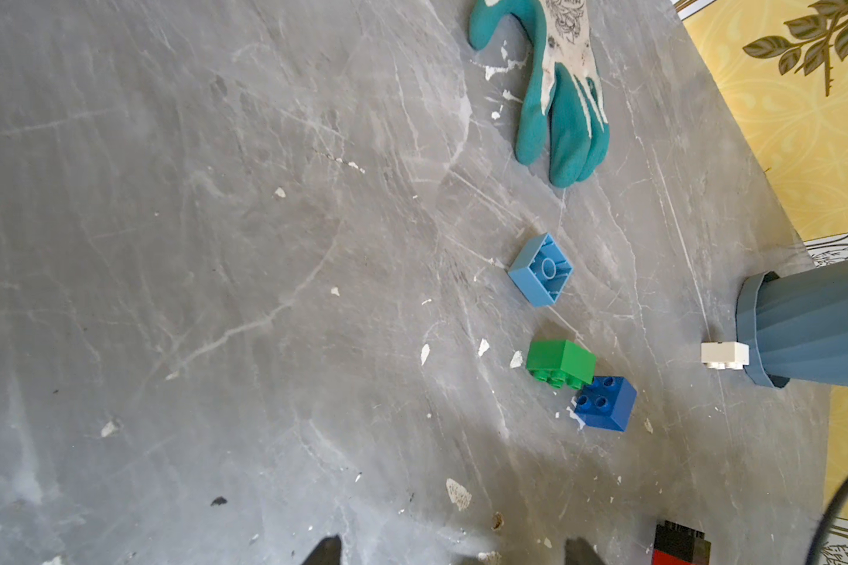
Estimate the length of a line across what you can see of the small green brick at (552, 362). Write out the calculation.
Actual size: about 4.4 cm
Opposite edges: (527, 358), (594, 369)
Apparent size = sqrt((594 - 527)^2 + (369 - 358)^2) = 68 px
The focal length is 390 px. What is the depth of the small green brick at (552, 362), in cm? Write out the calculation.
Depth = focal length * actual size / apparent size = 390 * 4.4 / 68 = 25.2 cm
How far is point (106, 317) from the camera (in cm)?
15.0
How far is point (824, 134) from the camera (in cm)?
51.3
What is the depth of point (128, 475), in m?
0.151
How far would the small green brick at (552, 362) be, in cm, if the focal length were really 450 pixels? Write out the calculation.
Depth = focal length * actual size / apparent size = 450 * 4.4 / 68 = 29.1 cm
